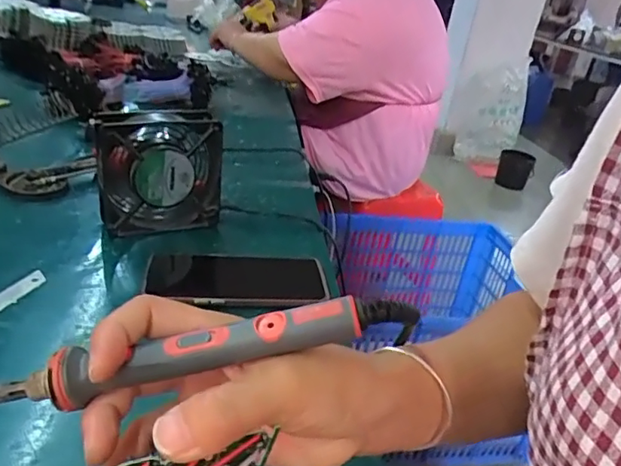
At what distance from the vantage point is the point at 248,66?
1.468m

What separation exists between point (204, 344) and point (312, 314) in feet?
0.158

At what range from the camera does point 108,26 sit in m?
1.376

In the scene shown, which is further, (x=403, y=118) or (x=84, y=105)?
(x=403, y=118)

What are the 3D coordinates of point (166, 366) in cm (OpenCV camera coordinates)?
(-6.2, 5.8, 23.6)

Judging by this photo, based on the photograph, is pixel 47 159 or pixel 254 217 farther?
pixel 47 159

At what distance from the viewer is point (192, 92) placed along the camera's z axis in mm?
1001

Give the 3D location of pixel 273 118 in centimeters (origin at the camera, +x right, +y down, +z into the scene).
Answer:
(-7.0, -21.7, 104.1)

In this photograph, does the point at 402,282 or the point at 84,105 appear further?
the point at 402,282

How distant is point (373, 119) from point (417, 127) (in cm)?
11.7

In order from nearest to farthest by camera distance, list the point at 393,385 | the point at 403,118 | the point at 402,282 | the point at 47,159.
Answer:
the point at 393,385 → the point at 47,159 → the point at 403,118 → the point at 402,282

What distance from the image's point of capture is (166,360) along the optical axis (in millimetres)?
235

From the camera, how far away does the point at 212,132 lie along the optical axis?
55.8 centimetres

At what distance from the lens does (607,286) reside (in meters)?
0.237

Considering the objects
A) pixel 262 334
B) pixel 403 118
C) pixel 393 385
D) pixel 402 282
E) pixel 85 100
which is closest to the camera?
pixel 262 334

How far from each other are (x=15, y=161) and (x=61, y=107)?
0.169m

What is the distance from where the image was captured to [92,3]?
235.1 centimetres

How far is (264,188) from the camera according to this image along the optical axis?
716 mm

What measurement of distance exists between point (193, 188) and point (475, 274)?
3.728ft

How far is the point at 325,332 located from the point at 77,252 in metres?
0.379

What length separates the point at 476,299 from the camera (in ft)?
5.101

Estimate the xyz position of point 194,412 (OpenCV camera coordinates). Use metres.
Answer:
(-0.044, 0.068, 0.207)
